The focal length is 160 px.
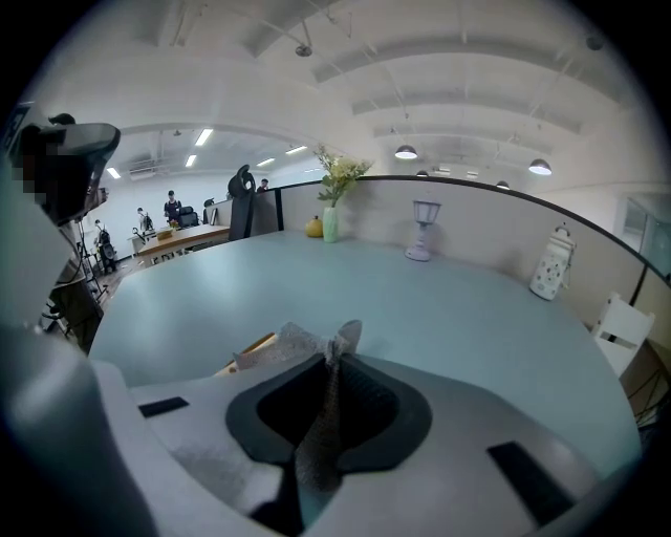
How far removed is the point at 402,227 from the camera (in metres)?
0.52

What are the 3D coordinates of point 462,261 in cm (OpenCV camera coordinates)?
(39.4, -3.5, 41.5)

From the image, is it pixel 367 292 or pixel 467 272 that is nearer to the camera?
pixel 367 292

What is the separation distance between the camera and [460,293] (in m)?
0.26

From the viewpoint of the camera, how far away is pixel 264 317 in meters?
0.20

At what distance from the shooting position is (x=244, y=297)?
0.775ft

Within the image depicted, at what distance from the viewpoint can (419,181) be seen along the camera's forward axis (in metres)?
0.43

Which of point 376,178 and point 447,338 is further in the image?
point 376,178

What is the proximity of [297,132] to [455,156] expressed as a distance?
4.95 meters

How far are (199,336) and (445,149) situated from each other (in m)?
6.57

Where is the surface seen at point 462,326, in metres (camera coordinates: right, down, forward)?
(0.173, 0.074, 0.176)

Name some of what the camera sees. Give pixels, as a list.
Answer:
- low partition wall (493, 224)

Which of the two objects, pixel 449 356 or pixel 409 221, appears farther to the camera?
pixel 409 221

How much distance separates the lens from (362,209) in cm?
58.7

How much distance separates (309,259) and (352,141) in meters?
4.65

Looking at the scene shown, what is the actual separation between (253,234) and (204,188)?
4.78 metres

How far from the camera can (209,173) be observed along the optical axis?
3.53m

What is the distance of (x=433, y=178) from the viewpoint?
0.42 metres
